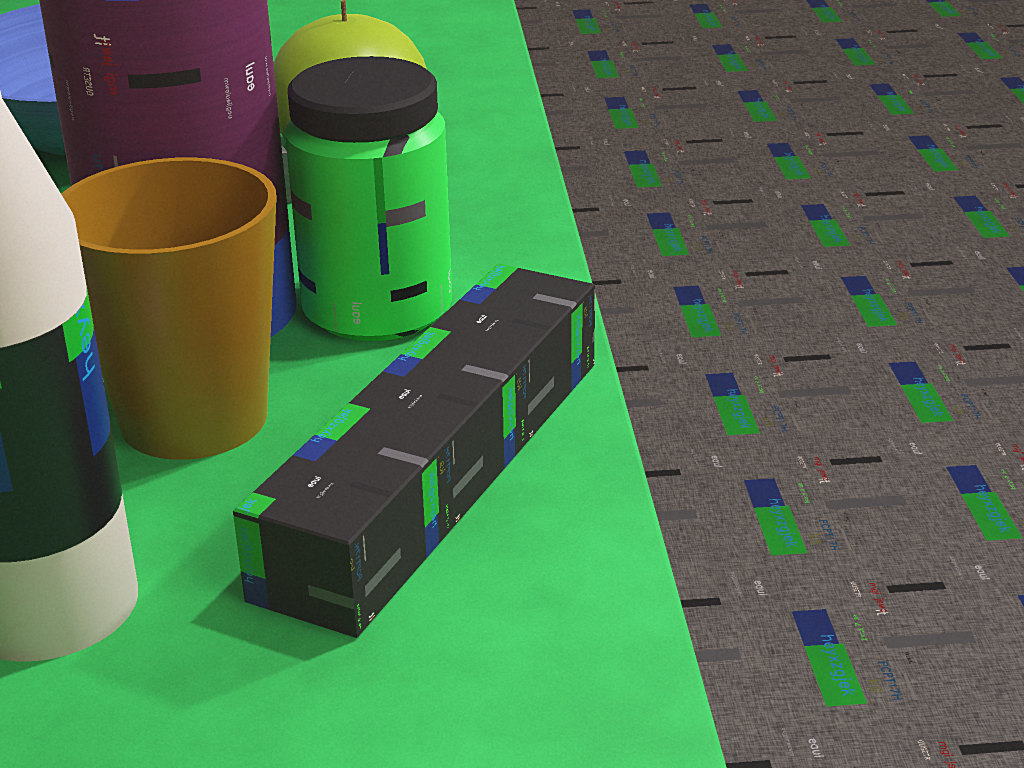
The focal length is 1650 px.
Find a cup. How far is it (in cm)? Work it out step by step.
Location: (180, 299)
Opposite edges: (161, 159), (226, 451)
Size in the image = √((226 − 161)² + (451 − 159)²) = 299 px
Physical size ≈ 11.5 cm
Distance = focal length × physical size / size in the image = 1650 × 11.5 / 299 = 63.5 cm
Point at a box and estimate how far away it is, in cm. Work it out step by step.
Location: (414, 450)
Opposite edges: (361, 392), (480, 495)
Size in the image = √((480 − 361)² + (495 − 392)²) = 157 px
Physical size ≈ 5.7 cm
Distance = focal length × physical size / size in the image = 1650 × 5.7 / 157 = 59.9 cm
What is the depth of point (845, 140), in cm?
297.9
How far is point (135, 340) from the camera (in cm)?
59.4
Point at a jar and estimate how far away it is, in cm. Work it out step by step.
Location: (369, 196)
Opposite edges: (359, 57), (381, 340)
Size in the image = √((381 − 359)² + (340 − 57)²) = 284 px
Physical size ≈ 11.8 cm
Distance = focal length × physical size / size in the image = 1650 × 11.8 / 284 = 68.6 cm
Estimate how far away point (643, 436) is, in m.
2.162
